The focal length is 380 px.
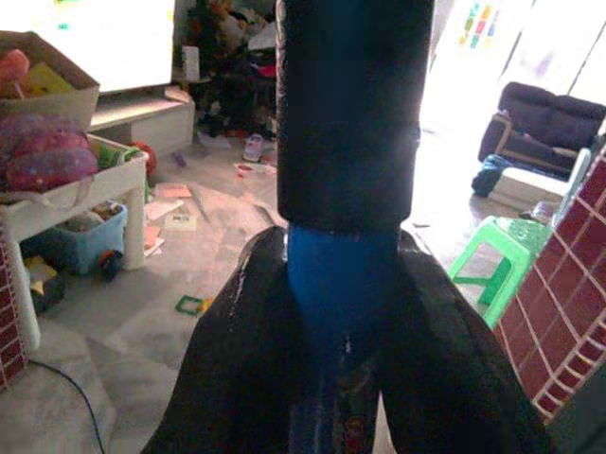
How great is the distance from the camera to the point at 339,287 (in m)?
0.065

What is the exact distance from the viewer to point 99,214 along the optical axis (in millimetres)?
1230

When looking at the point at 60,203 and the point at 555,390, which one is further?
the point at 60,203

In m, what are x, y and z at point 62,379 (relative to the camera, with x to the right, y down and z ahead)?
(-0.553, 0.360, 0.888)

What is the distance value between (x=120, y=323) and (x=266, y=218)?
80.3 centimetres

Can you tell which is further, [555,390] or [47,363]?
[47,363]

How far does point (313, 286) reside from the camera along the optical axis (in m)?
0.067

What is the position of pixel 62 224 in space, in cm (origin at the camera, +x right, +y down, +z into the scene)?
(-71.9, 0.4, 114.7)

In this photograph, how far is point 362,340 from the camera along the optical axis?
0.070 meters

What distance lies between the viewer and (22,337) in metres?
0.846

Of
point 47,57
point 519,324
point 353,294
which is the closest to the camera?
point 353,294

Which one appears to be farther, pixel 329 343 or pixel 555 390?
pixel 555 390

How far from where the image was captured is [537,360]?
0.408 meters

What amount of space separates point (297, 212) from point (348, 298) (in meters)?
0.017

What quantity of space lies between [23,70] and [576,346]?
3.860ft

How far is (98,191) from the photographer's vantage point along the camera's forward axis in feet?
3.179

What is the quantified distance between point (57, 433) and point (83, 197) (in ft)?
1.671

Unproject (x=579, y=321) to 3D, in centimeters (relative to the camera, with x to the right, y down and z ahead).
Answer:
(26.1, 9.3, 36.6)

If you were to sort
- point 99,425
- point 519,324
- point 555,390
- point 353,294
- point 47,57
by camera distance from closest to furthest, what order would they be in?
point 353,294
point 555,390
point 519,324
point 99,425
point 47,57

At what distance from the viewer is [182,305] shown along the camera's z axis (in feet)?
3.814

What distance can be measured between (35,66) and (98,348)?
77.0 cm

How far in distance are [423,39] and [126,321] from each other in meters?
1.167

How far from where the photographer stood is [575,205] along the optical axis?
43.6cm
